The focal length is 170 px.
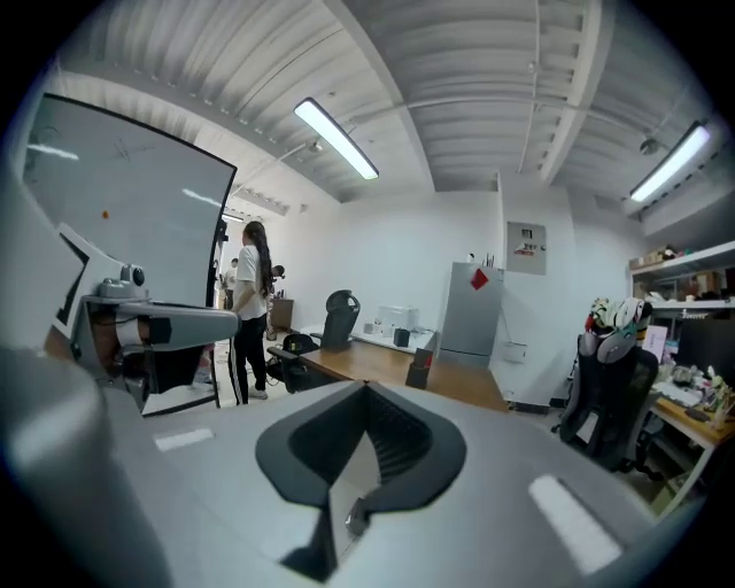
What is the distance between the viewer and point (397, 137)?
157.5 centimetres

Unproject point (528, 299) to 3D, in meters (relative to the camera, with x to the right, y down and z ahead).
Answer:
(1.797, 0.045, 1.536)

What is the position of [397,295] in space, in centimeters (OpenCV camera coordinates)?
(41.3, 0.9, 242.0)

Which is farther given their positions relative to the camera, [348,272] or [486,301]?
[348,272]

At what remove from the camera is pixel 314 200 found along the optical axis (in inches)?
127.07

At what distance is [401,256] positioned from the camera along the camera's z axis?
7.974 ft

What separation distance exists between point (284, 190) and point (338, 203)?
112.9 cm

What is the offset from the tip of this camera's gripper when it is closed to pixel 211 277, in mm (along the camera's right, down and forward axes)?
(-835, -149, 635)

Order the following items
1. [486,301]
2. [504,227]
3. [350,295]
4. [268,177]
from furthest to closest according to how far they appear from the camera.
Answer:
[268,177], [504,227], [486,301], [350,295]

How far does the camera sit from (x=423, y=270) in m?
2.278

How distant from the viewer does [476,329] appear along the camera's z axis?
58.39 inches

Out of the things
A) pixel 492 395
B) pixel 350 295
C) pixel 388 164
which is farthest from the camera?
pixel 388 164

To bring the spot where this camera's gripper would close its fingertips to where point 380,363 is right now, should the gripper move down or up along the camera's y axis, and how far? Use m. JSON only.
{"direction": "down", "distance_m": 0.337}

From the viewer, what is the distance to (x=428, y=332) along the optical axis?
6.257ft

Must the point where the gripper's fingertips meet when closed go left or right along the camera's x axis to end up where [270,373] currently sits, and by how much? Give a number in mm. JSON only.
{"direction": "left", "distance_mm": 732}

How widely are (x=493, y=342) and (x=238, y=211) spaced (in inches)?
233.95

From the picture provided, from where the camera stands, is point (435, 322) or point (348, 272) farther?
point (348, 272)

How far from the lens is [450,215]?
2.139 metres

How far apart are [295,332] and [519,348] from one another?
3.696 m

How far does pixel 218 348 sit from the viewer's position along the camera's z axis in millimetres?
2015

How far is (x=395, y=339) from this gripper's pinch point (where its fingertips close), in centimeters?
120.7

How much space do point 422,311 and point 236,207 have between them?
496.7cm

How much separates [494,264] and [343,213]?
2.540 metres

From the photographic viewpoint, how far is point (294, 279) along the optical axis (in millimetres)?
3453

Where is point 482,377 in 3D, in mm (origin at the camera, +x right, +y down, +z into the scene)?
(660, 475, 841)

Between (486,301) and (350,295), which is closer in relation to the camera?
(350,295)

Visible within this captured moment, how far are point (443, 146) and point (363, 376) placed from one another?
8.213 ft
